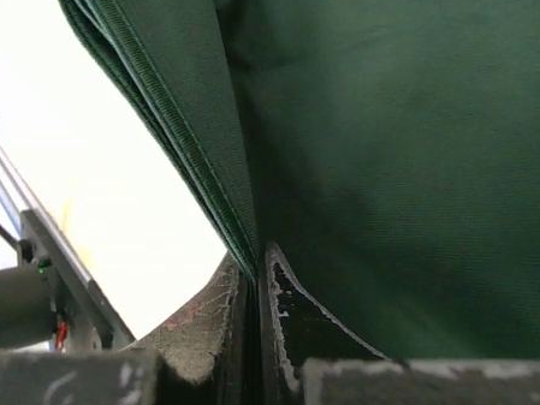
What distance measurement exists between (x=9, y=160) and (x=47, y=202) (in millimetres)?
136

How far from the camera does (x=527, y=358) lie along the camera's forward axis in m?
0.12

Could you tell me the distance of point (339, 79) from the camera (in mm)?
138

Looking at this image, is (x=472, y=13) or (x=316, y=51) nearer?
(x=472, y=13)

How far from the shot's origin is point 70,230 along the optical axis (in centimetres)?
39.6

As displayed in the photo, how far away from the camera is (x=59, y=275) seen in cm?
39.8

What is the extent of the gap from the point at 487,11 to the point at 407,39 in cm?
2.0

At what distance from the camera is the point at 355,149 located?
137 mm

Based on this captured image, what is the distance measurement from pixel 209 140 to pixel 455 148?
6.0 centimetres

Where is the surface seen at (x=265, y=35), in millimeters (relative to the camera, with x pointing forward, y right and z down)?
(157, -1, -51)

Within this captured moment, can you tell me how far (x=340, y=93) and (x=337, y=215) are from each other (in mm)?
33

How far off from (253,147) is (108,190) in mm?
179

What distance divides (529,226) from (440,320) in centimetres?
3.4

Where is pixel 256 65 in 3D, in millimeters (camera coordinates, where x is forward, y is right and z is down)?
(160, -4, -43)

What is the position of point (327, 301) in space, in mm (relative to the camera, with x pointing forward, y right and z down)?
(152, 17, 28)

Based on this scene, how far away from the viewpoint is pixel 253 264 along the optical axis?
12.2 centimetres

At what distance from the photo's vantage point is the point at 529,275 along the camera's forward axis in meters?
0.11

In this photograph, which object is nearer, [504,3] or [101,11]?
[504,3]

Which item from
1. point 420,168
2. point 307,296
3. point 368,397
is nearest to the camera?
point 368,397

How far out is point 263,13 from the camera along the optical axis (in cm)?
15.6

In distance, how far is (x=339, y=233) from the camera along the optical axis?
145 mm

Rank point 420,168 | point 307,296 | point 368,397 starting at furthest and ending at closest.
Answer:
point 420,168 → point 307,296 → point 368,397

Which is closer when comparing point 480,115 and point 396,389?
point 396,389
